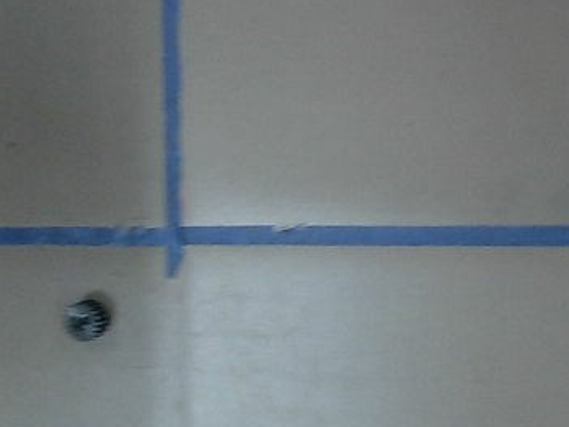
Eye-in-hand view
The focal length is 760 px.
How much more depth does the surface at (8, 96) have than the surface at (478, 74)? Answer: 2.8 inches
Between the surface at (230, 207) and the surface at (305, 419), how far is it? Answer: 4.6 inches
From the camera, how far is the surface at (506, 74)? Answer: 13.8 inches
